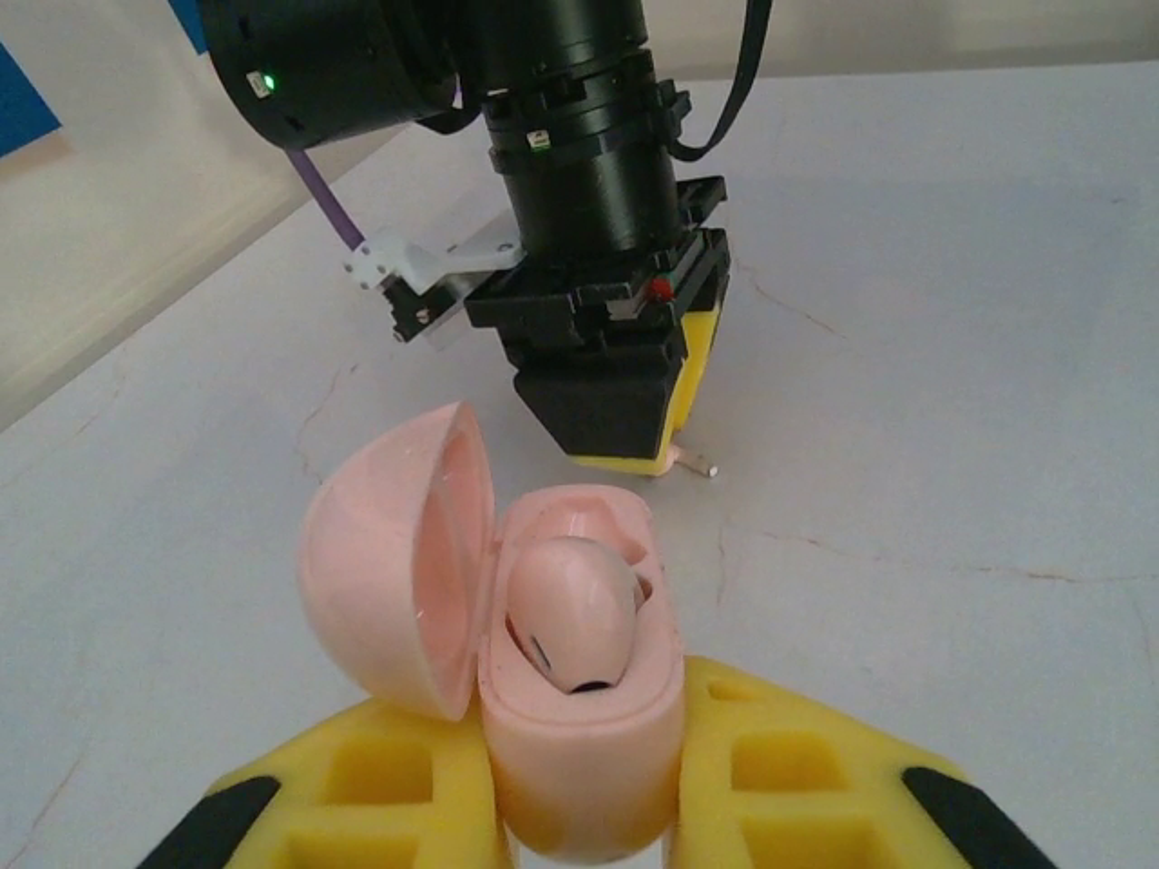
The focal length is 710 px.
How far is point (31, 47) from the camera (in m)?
0.474
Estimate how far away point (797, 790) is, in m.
0.069
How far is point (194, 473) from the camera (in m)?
0.388
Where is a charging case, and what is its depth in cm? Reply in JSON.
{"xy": [582, 735], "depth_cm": 6.1}
